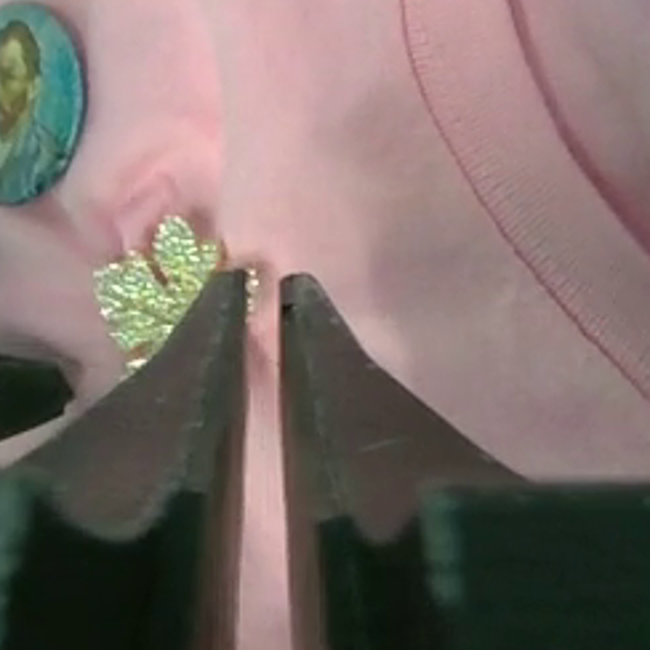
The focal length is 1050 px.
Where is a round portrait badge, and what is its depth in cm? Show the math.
Position in the image: (19, 81)
Edge pixels: (17, 3), (17, 203)
Size in pixels = 203 - 3 = 200 px
Actual size ≈ 4.4 cm
Depth = focal length * actual size / size in pixels = 1050 * 4.4 / 200 = 23.1 cm
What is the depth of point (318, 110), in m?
0.183
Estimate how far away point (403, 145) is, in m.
0.173
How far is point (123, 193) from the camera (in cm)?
21.4
